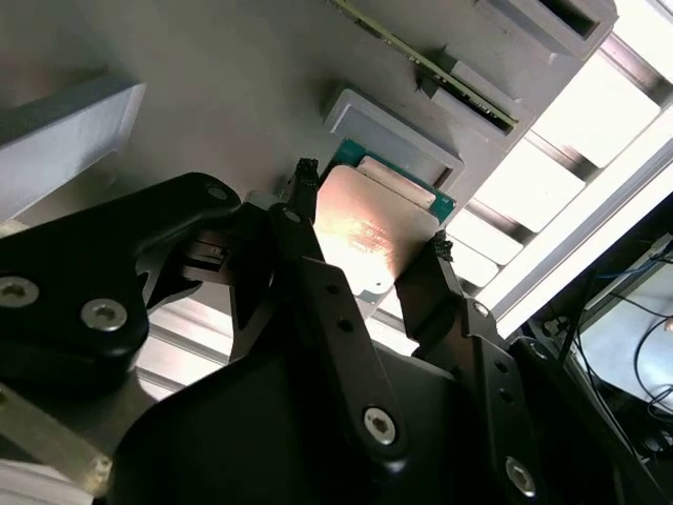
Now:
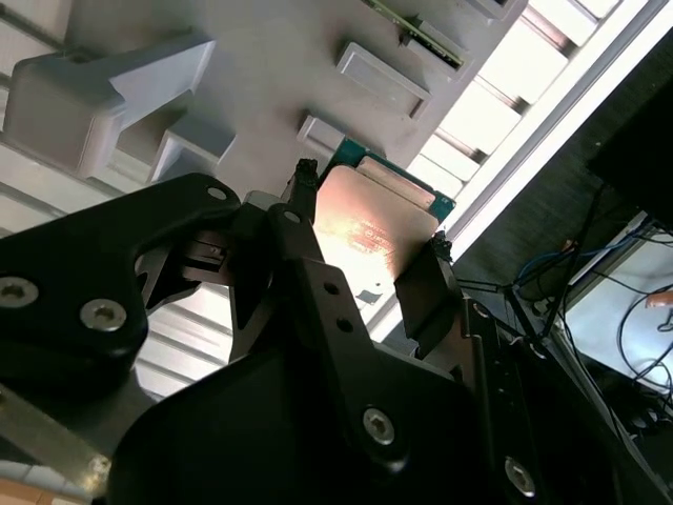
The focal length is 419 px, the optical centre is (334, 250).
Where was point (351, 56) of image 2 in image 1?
[345, 109]
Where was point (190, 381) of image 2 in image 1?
hidden
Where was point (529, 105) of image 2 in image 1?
[597, 169]
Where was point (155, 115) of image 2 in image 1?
[71, 183]
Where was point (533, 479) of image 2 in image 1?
on the gripper
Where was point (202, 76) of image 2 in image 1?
[132, 132]
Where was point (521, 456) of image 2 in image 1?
on the gripper
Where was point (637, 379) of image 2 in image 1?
[653, 403]
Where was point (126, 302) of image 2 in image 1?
on the gripper
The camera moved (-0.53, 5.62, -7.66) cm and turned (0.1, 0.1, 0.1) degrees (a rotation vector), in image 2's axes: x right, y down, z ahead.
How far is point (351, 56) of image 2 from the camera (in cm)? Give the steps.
In image 1: (345, 109)
Lens distortion: small
Without the rotation = (345, 109) rotated by (-0.1, -0.1, -0.1) degrees = (344, 110)
Parallax in y = 110 - 56 = 54 px
Pixels from centre = 110 - 250 = -140 px
Depth = (focal length * move down - pixels from centre * move ahead) / parallax = (419 * 5.62 - (-140) * (-7.66)) / 54 = (2354.78 - 1072.4) / 54 = 1282.38 / 54 = 23.7 cm
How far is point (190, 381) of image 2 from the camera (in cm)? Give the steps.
In image 1: hidden, so can't triangulate
Depth by eye ≈ 40.7 cm
